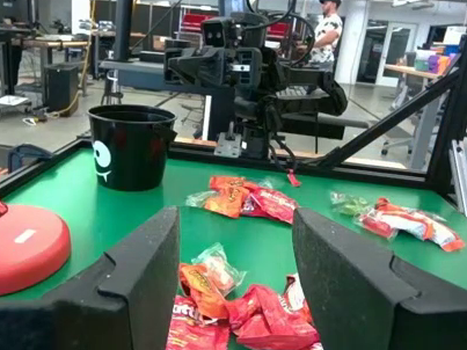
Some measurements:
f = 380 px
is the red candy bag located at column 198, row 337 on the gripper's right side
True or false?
False.

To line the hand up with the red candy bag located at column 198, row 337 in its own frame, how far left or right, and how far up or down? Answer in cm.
1.5 centimetres to the left / 19.0 centimetres down.

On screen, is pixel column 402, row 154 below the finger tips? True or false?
False.

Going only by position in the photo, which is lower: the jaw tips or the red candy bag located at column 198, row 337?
The red candy bag located at column 198, row 337.

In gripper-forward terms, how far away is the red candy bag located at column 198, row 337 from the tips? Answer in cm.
14.4 centimetres.

